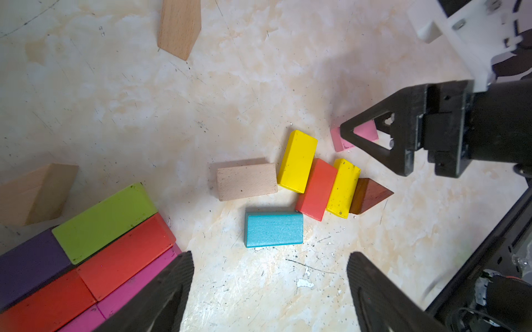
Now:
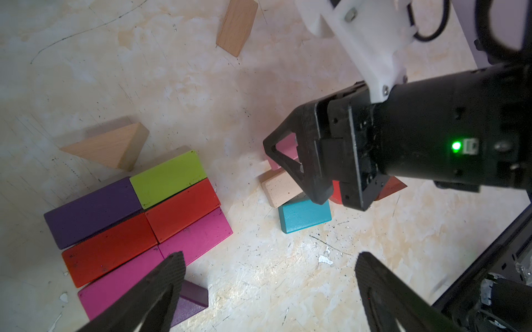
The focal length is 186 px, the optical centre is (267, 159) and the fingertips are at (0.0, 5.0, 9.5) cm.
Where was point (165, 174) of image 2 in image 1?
[99, 219]
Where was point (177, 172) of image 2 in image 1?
[114, 214]
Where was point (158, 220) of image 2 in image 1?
[94, 274]
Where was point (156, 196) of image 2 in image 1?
[89, 246]
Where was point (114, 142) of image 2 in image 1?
[22, 191]
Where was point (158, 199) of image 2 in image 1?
[92, 249]
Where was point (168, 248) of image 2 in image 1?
[109, 305]
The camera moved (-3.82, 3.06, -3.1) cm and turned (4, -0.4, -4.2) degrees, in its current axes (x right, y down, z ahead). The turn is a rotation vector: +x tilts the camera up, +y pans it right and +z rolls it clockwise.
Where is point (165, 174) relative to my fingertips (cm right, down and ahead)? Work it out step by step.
In image 1: (99, 219)
Lens distortion: small
Without the rotation = (99, 219) rotated by (-4, 0.4, 4.2) degrees = (93, 220)
Shift in x = 93 - 165 = -72 px
Pixels from centre = 93 - 267 = -174 px
Depth = (focal length * move right - pixels from centre * move ahead) / shift = (186 * (-3.82) - (-174) * (-3.1)) / (-72) = (-710.52 - 539.4) / (-72) = -1249.92 / (-72) = 17.4 cm
Right of the camera = (x - centre x) * depth / focal length = (165 - 267) * 17.4 / 186 = -9.5 cm
Down from the camera = (y - centre y) * depth / focal length = (174 - 159) * 17.4 / 186 = 1.4 cm
From the fingertips = (right, down, depth) - fingertips = (-9.5, 1.4, 17.4) - (0.0, 5.0, 9.5) = (-9.5, -3.6, 7.9) cm
If I closed now, would that point be between the fingertips? no
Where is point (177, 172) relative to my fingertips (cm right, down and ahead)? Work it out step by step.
In image 1: (114, 214)
Lens distortion: small
Without the rotation = (114, 214) rotated by (-4, 0.4, 4.2) degrees = (109, 216)
Shift in x = 109 - 177 = -68 px
Pixels from centre = 109 - 267 = -158 px
Depth = (focal length * move right - pixels from centre * move ahead) / shift = (186 * (-3.82) - (-158) * (-3.1)) / (-68) = (-710.52 - 489.8) / (-68) = -1200.32 / (-68) = 17.7 cm
Right of the camera = (x - centre x) * depth / focal length = (177 - 267) * 17.7 / 186 = -8.6 cm
Down from the camera = (y - centre y) * depth / focal length = (172 - 159) * 17.7 / 186 = 1.2 cm
From the fingertips = (right, down, depth) - fingertips = (-8.6, 1.2, 17.7) - (0.0, 5.0, 9.5) = (-8.6, -3.8, 8.2) cm
If I closed now, would that point be between the fingertips? no
